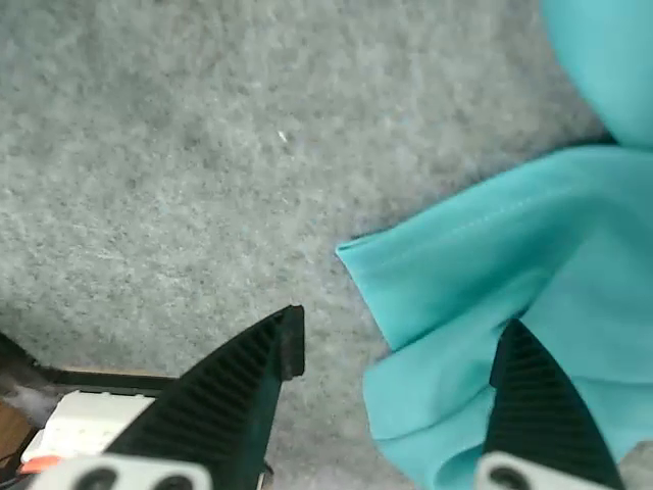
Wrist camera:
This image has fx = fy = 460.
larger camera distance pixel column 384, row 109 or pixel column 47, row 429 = pixel column 47, row 429
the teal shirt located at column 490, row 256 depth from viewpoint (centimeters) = 14
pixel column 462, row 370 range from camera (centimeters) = 15
